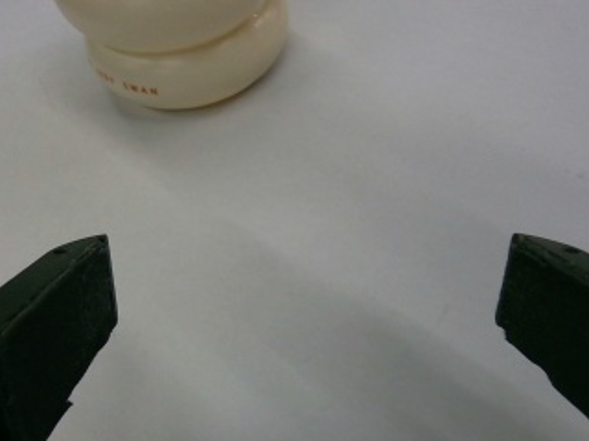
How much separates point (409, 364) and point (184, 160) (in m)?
0.12

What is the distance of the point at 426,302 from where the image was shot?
0.459ft

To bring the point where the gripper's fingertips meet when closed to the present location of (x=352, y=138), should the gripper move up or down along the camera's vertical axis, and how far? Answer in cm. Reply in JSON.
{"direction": "up", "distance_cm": 4.3}

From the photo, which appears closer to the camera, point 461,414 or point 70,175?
point 461,414

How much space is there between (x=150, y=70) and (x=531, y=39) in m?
0.19

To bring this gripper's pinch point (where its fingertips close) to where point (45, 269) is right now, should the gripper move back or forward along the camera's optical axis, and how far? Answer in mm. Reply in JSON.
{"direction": "back", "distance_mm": 41}

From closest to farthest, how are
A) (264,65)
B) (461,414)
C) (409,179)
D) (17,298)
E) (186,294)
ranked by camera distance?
(17,298) < (461,414) < (186,294) < (409,179) < (264,65)

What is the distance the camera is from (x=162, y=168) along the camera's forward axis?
17.7cm

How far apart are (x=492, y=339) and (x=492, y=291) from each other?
0.02 metres

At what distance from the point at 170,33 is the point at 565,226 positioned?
0.17 m

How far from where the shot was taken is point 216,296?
0.14 metres

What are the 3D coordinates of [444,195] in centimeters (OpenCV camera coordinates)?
(5.9, -1.0, 16.2)

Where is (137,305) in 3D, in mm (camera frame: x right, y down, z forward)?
(-58, 32, 144)

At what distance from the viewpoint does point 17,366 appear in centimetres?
5.8

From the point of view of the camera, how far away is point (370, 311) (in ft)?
0.46

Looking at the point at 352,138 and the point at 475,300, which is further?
the point at 352,138

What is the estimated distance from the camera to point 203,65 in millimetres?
169

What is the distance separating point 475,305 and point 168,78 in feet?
0.49

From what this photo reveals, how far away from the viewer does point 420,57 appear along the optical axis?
20.5 centimetres

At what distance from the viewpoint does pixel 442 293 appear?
0.14 meters

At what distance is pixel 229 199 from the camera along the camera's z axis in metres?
0.17

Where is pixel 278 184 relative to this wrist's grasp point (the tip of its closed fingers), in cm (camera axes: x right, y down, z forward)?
(-0.8, -2.2, 5.6)

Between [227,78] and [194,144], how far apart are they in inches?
1.32

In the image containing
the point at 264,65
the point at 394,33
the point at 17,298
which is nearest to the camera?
the point at 17,298

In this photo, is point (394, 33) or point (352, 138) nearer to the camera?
point (352, 138)

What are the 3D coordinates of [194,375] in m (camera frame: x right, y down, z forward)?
(-0.033, 0.052, 0.131)

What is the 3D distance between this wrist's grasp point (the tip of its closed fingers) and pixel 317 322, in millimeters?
39
